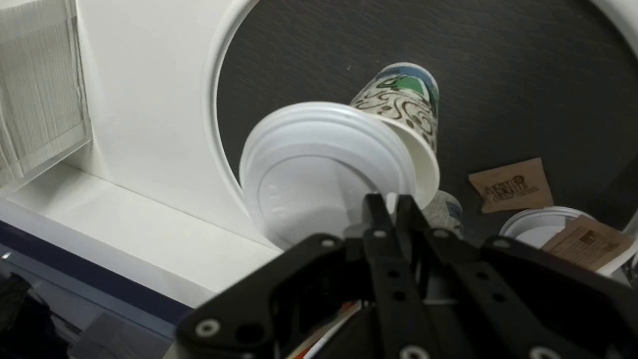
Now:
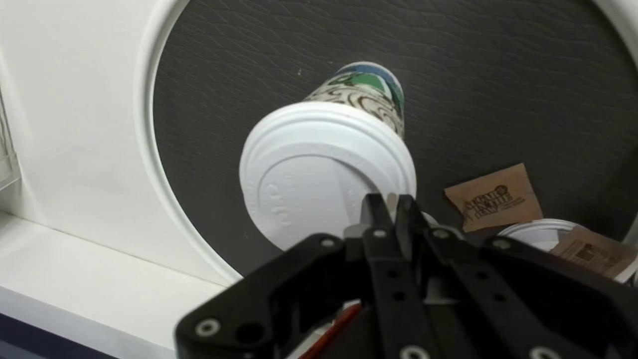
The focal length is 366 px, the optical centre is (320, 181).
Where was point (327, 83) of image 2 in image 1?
[375, 84]
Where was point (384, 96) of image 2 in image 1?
[423, 100]
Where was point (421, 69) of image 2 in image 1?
[456, 72]
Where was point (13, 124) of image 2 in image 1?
[91, 94]
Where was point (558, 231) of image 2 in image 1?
[566, 218]
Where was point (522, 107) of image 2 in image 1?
[543, 110]
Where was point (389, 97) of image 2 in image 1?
[426, 100]
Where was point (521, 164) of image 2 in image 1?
[538, 158]
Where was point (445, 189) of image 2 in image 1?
[469, 175]
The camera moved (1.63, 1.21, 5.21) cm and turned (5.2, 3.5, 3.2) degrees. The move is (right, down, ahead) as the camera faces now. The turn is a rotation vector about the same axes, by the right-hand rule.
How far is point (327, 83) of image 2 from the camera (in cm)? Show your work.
Match in image 1: (375, 84)
Lens distortion: small
Without the rotation = (375, 84) rotated by (-5.2, -3.5, -3.2) degrees = (347, 117)
Shift in y = 117 − 83 = 34 px
Pixels from centre = 117 − 181 = -64 px
Depth = (focal length × move down − pixels from centre × move ahead) ÷ shift = (366 × 1.21 − (-64) × 5.21) ÷ 34 = (442.86 − (-333.44)) ÷ 34 = 776.3 ÷ 34 = 22.8 cm
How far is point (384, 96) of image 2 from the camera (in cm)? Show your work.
Match in image 1: (423, 100)
Lens distortion: small
Without the rotation = (423, 100) rotated by (-5.2, -3.5, -3.2) degrees = (394, 130)
Shift in y = 130 − 96 = 34 px
Pixels from centre = 130 − 181 = -51 px
Depth = (focal length × move down − pixels from centre × move ahead) ÷ shift = (366 × 1.21 − (-51) × 5.21) ÷ 34 = (442.86 − (-265.71)) ÷ 34 = 708.57 ÷ 34 = 20.8 cm
